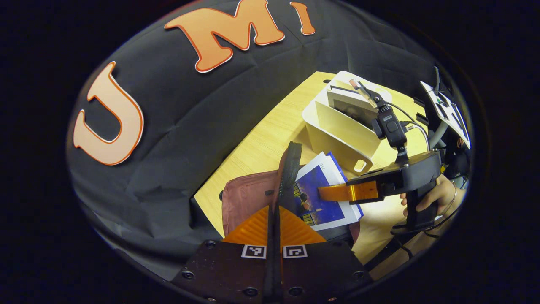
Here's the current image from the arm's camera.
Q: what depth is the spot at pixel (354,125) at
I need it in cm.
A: 33.1
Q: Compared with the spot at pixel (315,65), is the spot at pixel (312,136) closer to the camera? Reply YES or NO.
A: YES
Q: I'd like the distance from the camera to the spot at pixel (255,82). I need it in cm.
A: 43.7
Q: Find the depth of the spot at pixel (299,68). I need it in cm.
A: 59.4
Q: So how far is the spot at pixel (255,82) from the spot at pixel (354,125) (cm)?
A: 38.6
